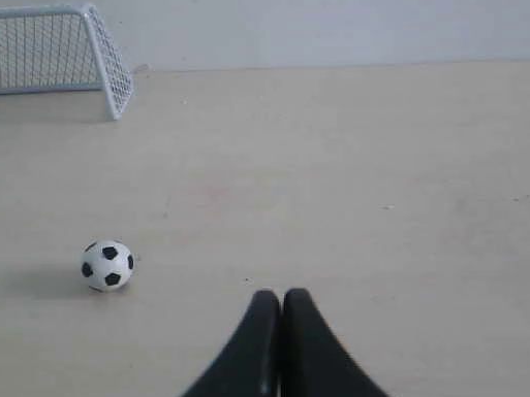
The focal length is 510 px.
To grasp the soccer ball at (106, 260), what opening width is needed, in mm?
34mm
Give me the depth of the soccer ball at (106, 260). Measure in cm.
34cm
